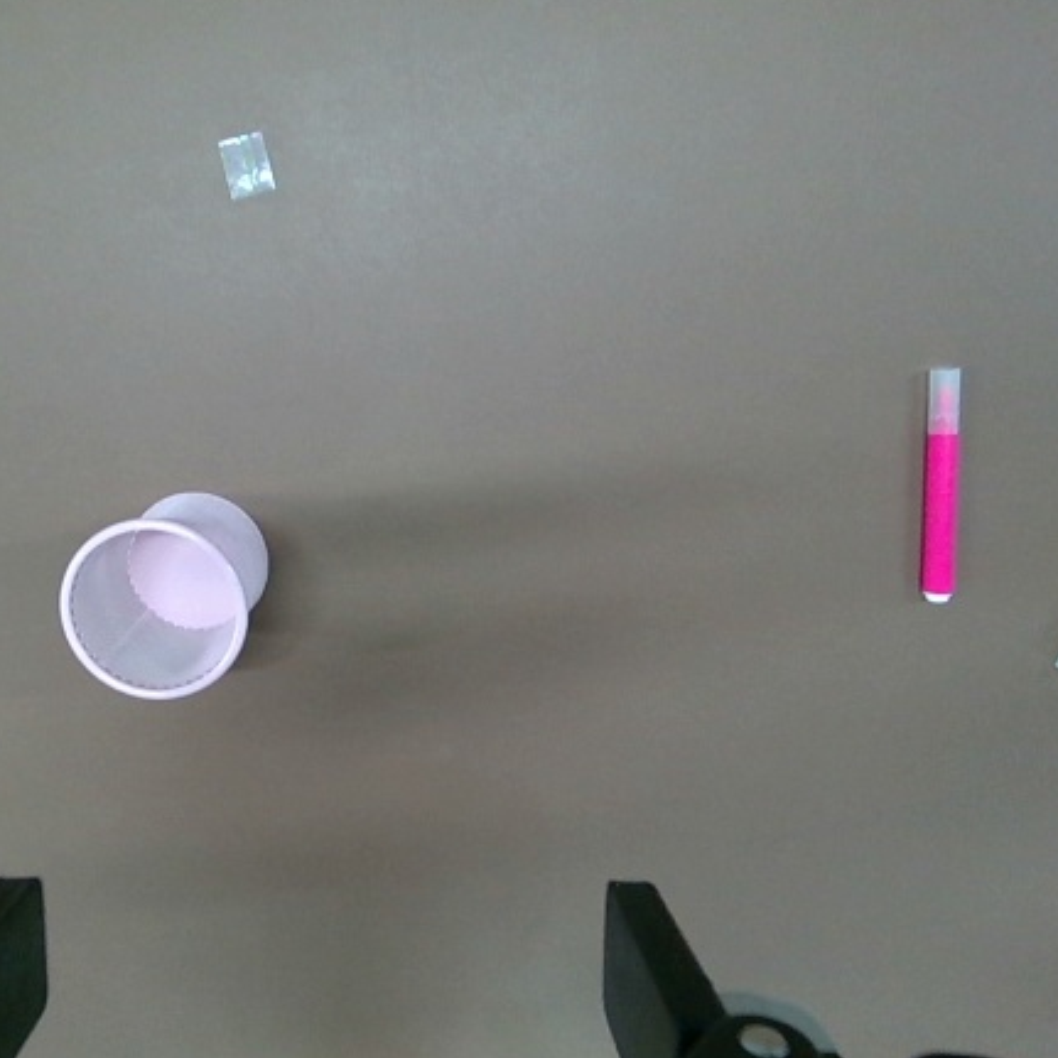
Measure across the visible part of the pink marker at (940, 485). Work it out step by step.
Actual span ≈ 13.0 cm
Opposite edges: (936, 602), (945, 369)
Span in pixels = sqrt((945 - 936)^2 + (602 - 369)^2) = 233 px
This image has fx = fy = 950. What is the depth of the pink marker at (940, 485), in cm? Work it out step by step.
Distance from the camera = focal length * actual span / span in pixels = 950 * 13.0 / 233 = 53.0 cm
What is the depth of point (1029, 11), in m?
0.469
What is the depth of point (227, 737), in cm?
57.5
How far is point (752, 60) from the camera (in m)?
0.478
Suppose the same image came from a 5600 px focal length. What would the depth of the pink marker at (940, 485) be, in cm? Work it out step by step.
Distance from the camera = focal length * actual span / span in pixels = 5600 * 13.0 / 233 = 312.4 cm
